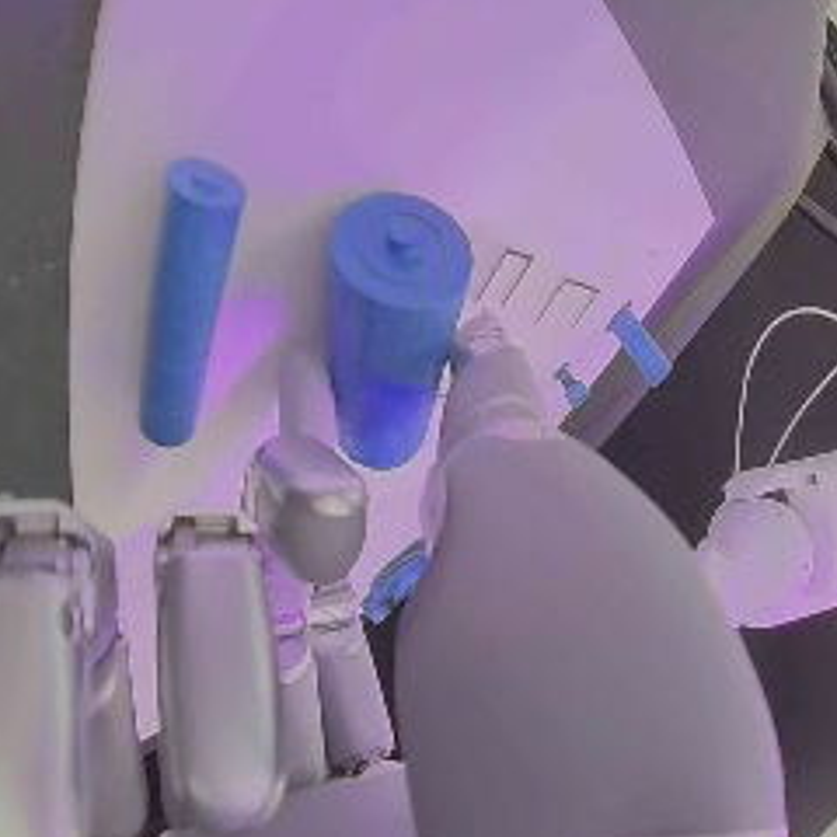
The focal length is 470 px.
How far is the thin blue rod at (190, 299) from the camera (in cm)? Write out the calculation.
Real size ≈ 4.9 cm
Edge pixels: (172, 443), (208, 163)
Size in the image = sqrt((208 - 172)^2 + (443 - 163)^2) = 282 px
Distance from the camera = focal length * real size / size in the image = 470 * 4.9 / 282 = 8.2 cm
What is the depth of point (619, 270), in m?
0.234
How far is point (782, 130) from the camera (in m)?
0.264
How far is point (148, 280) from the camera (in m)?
0.084
